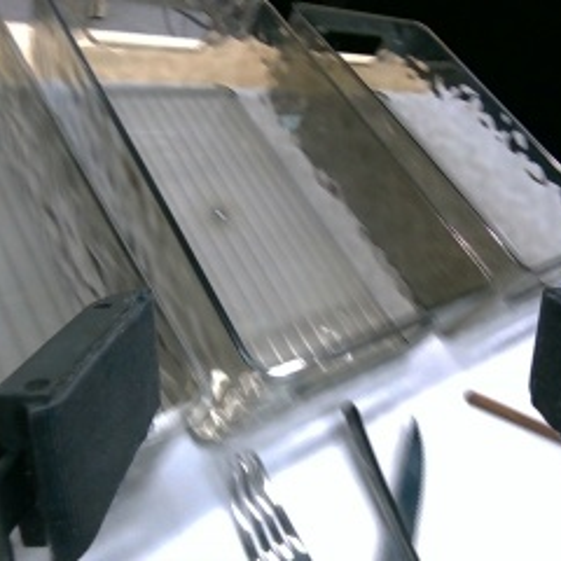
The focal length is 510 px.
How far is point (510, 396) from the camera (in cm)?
33.3
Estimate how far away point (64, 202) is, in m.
0.215
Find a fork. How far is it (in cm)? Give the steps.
Location: (269, 538)
Opposite edges: (237, 525), (277, 505)
Size in pixels = √((277 - 237)² + (525 - 505)²) = 45 px
Real size ≈ 1.9 cm
Distance from the camera = focal length · real size / size in pixels = 510 · 1.9 / 45 = 21.5 cm
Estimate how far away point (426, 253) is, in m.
0.292
